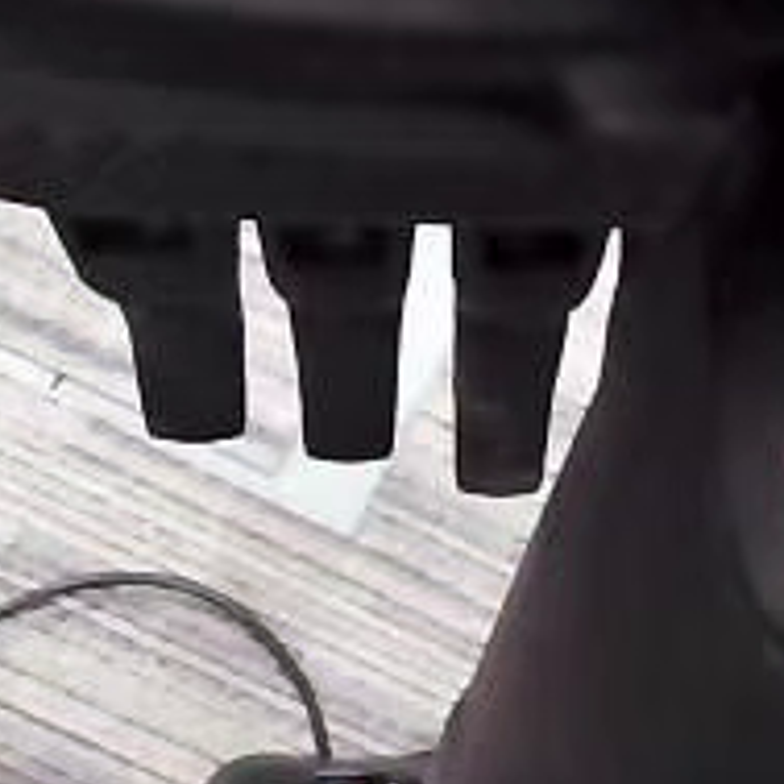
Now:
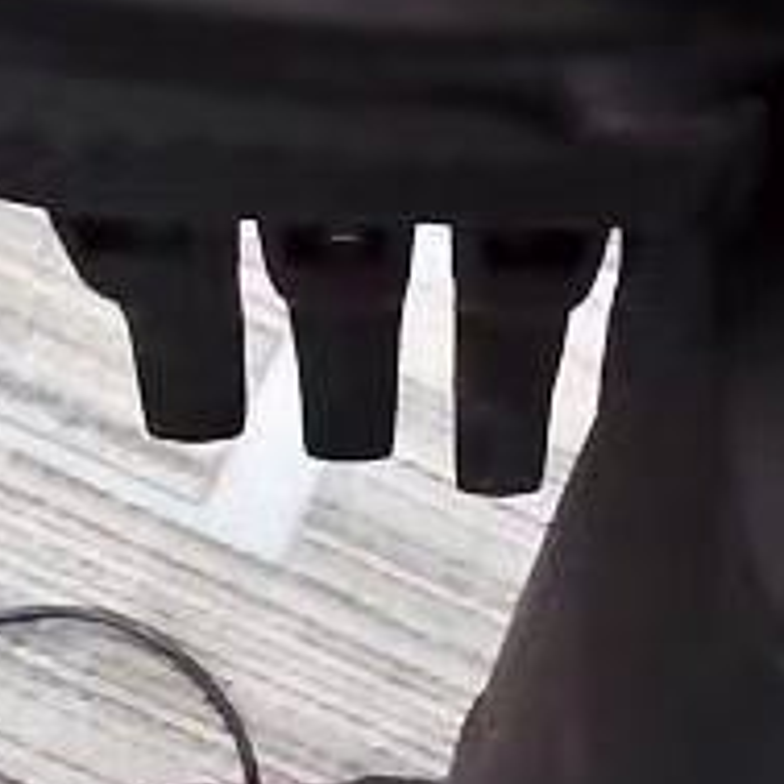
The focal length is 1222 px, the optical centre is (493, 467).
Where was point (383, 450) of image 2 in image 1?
on the gripper
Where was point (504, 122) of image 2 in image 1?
on the gripper
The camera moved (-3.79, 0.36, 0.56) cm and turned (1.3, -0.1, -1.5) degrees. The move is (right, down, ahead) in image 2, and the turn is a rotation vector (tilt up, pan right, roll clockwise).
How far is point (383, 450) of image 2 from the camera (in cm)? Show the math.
In image 1: it moves with the camera, so can't triangulate
Depth ≈ 8.3 cm
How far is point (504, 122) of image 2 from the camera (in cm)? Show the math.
In image 1: it moves with the camera, so can't triangulate
Depth ≈ 6.0 cm
